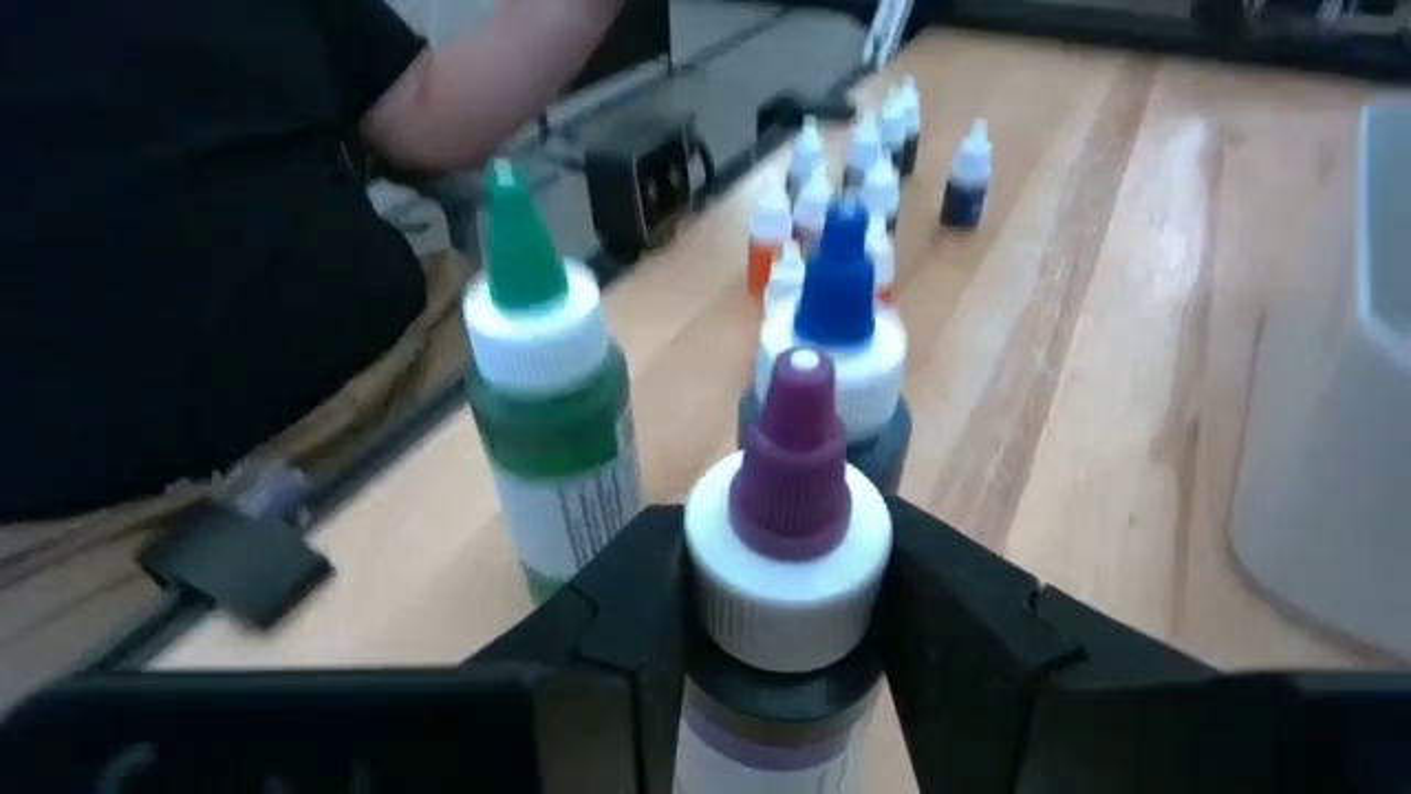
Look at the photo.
camera depth of the purple-tipped bottle at (785, 530) ... 83 mm.
camera depth of the blue-tipped bottle at (836, 331) ... 126 mm.
camera depth of the green-tipped bottle at (543, 378) ... 141 mm.
the purple-tipped bottle at (785, 530) len ... 24 mm.
the purple-tipped bottle at (785, 530) aperture needed ... 11 mm.
